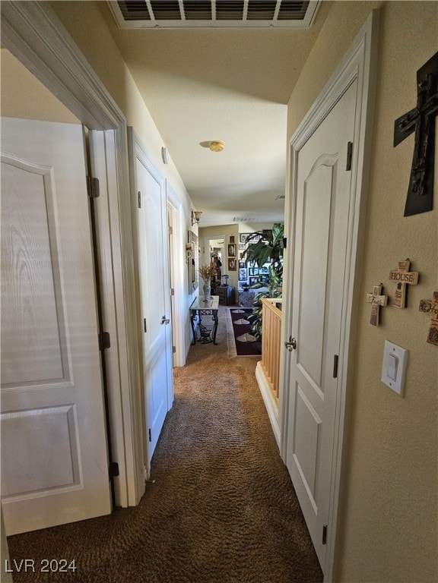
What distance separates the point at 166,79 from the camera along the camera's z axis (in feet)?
4.27

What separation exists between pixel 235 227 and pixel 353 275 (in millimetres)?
6800

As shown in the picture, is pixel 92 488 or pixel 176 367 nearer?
pixel 92 488

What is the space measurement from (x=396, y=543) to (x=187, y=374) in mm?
2453

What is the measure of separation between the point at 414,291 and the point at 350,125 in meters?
0.63

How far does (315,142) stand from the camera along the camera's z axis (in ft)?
3.68

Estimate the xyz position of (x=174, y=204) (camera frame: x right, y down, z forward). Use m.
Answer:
(-0.49, -0.97, 2.55)

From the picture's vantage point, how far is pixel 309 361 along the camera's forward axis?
118cm

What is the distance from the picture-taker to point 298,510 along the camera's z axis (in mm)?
1312

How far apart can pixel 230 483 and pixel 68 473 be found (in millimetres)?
959

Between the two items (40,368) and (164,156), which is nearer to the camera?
(40,368)

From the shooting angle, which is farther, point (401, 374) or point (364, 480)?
point (364, 480)

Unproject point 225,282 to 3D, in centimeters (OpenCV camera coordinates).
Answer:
(22, -29, 764)

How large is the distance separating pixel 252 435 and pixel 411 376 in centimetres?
164

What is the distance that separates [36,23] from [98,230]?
2.21ft

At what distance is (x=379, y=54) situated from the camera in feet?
2.20

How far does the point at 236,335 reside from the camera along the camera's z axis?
4.38 meters

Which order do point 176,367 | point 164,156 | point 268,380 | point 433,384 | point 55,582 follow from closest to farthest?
1. point 433,384
2. point 55,582
3. point 164,156
4. point 268,380
5. point 176,367

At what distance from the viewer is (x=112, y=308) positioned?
1177mm

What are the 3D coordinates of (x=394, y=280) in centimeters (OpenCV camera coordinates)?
(48, -3, 63)

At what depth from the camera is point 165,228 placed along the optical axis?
6.58 feet

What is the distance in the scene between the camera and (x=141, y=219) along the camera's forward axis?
144cm

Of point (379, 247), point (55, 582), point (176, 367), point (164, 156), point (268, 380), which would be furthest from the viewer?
point (176, 367)
